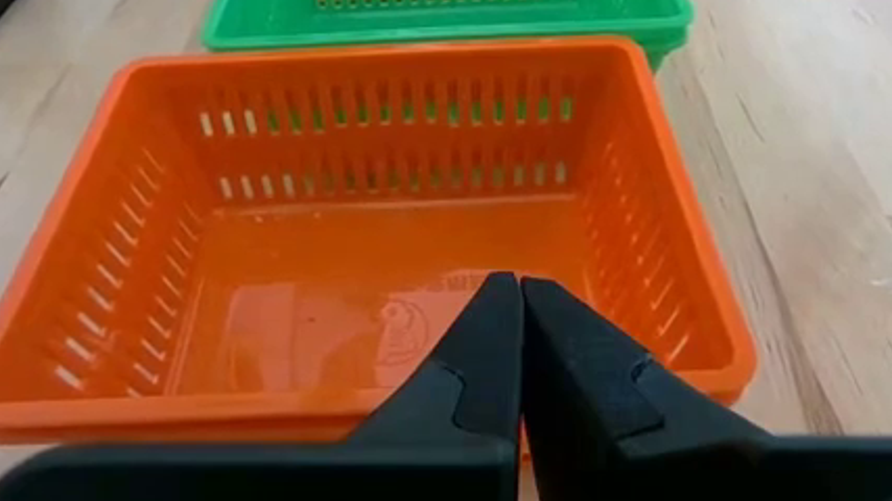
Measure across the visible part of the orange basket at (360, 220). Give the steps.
Physical span ~ 15.7 cm
Edges: (23, 258), (707, 227)
Span in the image = sqrt((707 - 23)**2 + (258 - 227)**2) = 685 px
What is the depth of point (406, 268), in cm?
22.3
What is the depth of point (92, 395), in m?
0.163
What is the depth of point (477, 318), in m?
0.087
